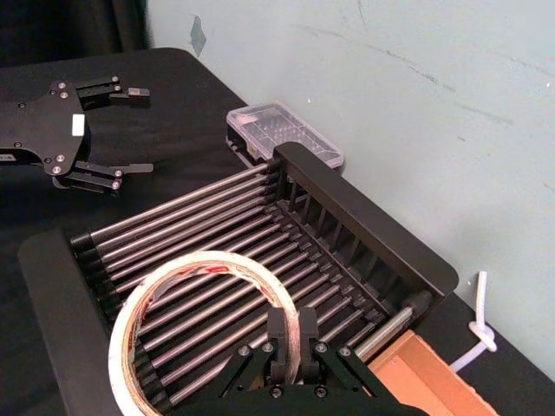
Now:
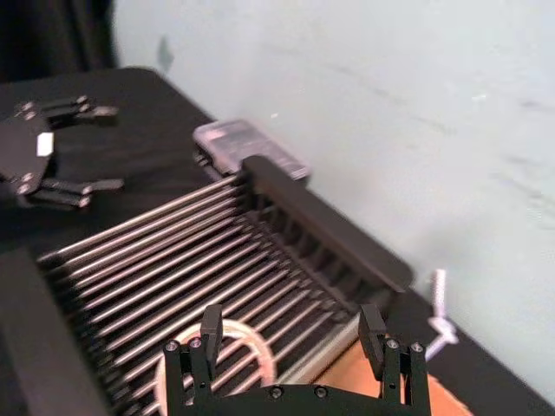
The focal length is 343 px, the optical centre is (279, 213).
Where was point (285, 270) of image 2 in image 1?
[317, 263]
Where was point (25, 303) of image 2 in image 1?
[58, 286]
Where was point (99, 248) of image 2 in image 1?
[130, 232]
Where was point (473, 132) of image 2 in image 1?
[534, 123]
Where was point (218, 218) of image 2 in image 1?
[249, 206]
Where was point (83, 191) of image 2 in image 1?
[116, 174]
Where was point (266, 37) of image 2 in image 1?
[305, 17]
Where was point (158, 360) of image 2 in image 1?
[184, 350]
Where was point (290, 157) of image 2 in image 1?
[326, 144]
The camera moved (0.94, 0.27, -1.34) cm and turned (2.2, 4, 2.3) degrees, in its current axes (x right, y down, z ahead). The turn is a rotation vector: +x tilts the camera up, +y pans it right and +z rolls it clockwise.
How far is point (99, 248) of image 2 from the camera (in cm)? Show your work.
In image 1: (130, 232)
Lens distortion: small
With the camera's turn undone = (130, 232) rotated by (-2.2, -4, -2.3) degrees = (101, 253)
Parallax in y = 253 - 248 = 5 px, too small to triangulate
Depth ≈ 29.5 cm
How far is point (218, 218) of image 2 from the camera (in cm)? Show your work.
In image 1: (249, 206)
Lens distortion: small
With the camera's turn undone = (249, 206) rotated by (-2.2, -4, -2.3) degrees = (225, 221)
Parallax in x = 225 - 218 = 7 px, too small to triangulate
Depth ≈ 39.1 cm
